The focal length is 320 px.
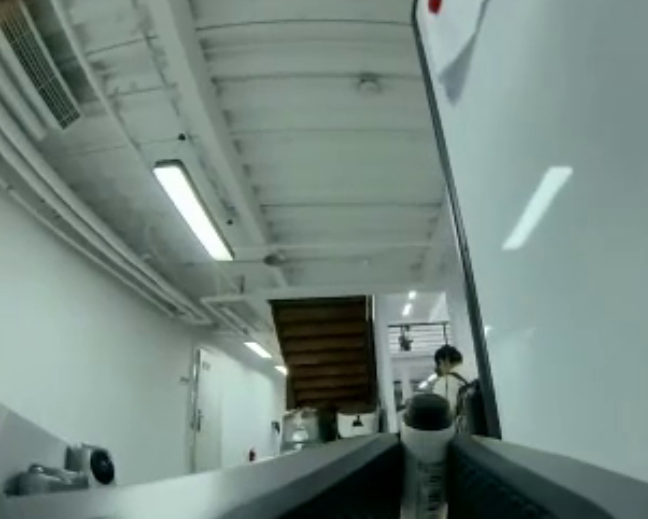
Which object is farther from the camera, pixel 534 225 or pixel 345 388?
pixel 345 388

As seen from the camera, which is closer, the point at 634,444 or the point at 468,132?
the point at 634,444

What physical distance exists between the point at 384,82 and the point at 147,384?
142.78 inches

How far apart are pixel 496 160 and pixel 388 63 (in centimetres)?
180.0

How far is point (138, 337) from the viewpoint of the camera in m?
3.415

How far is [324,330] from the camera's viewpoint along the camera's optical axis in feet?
13.042

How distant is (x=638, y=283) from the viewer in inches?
2.71

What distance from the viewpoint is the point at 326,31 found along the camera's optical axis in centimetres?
152.7

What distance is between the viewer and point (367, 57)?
5.356 ft

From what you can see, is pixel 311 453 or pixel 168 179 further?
pixel 168 179

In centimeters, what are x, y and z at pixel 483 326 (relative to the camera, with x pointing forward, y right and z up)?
(21.1, 11.3, -4.8)

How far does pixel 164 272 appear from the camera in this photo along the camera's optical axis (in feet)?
11.303

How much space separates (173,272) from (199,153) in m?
1.714

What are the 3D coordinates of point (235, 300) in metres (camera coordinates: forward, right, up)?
(3.724, -0.986, -0.440)

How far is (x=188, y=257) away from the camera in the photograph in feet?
11.359

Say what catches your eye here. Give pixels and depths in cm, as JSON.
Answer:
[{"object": "black cap", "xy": [427, 414], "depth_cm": 9.3}]

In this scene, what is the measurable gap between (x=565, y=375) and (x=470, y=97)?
209 millimetres

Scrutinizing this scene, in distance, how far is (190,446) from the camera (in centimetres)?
386.2
